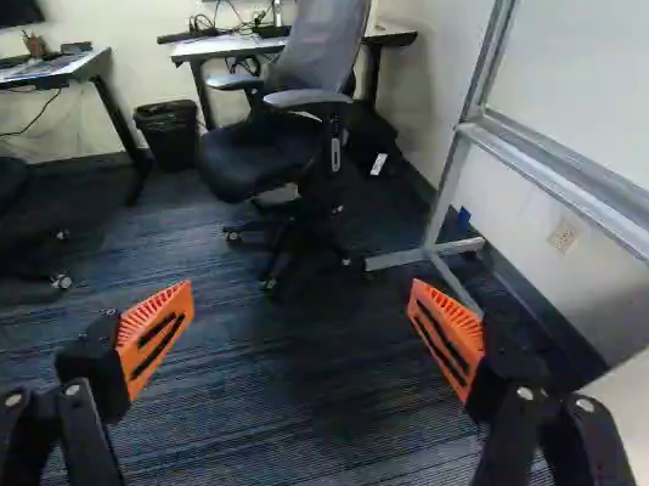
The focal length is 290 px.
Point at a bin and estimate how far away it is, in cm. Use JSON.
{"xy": [168, 134], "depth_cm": 181.0}
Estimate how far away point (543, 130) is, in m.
0.646
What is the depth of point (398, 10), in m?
1.611
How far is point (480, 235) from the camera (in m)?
1.286
